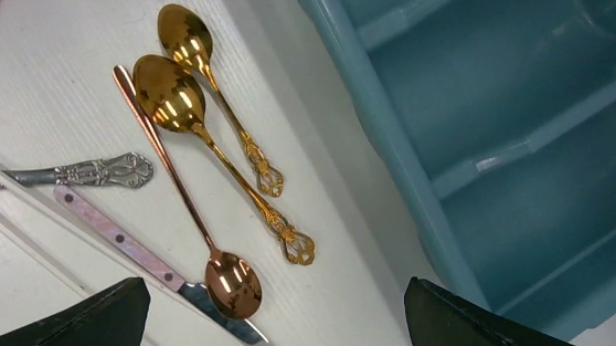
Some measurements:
Is the pink-handled knife near 117,234's center x pixel coordinate greater than the copper spoon near 234,284's? no
Should a gripper that must stay clear of the copper spoon near 234,284 avoid moving right from the silver-handled knife near 89,171, as seen by the camera? yes
If a hook dragged the silver-handled knife near 89,171 horizontally until it lined up with the picture's centre, would it move right or left? right
